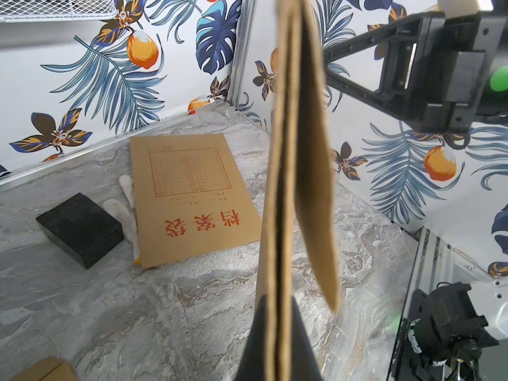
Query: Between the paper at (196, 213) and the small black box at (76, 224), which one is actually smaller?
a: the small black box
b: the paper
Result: a
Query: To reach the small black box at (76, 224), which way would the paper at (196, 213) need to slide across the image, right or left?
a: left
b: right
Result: a
